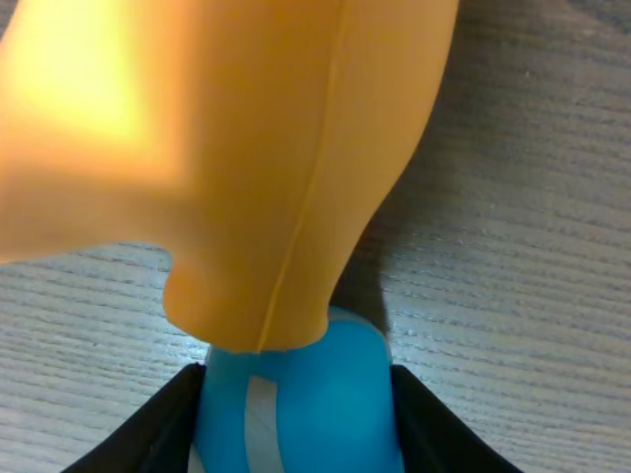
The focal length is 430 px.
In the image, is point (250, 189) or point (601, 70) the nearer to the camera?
point (250, 189)

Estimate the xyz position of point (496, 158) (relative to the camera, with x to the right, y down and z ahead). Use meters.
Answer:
(0.043, -0.019, 0.105)

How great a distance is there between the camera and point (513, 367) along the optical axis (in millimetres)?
124

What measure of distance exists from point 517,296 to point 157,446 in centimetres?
9.5

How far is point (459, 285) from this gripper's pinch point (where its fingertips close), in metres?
0.053

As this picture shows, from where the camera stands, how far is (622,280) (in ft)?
0.378

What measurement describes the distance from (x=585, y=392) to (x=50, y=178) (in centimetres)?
14.4

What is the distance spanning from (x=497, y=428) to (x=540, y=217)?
66 millimetres

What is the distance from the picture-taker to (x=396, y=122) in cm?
5.2

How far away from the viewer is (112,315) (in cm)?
11.7

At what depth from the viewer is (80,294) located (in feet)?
0.376

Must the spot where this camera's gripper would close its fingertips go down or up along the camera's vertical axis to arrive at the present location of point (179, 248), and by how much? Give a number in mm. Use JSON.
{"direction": "up", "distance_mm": 32}

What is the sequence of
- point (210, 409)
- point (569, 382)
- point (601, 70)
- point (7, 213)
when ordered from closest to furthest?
point (7, 213)
point (210, 409)
point (601, 70)
point (569, 382)

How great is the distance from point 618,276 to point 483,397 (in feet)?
0.160

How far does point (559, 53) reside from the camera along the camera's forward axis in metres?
0.097

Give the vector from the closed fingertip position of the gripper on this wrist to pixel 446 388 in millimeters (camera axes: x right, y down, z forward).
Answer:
(44, 10, 31)

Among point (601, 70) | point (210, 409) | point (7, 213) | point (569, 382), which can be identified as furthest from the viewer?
point (569, 382)

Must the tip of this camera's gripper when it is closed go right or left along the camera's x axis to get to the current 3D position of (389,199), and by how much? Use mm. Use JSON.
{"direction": "right", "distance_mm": 25}

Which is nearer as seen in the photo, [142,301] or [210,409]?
[210,409]

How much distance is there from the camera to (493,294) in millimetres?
116

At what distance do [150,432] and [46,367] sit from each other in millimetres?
81

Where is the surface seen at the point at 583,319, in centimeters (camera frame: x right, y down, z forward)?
(7.2, 2.3, 11.9)

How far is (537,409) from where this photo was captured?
0.128 meters

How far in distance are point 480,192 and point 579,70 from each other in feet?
0.110

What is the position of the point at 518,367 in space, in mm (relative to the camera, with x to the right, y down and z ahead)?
(57, 37, 124)

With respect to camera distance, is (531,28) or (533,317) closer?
(531,28)

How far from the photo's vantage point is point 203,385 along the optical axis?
0.278 feet
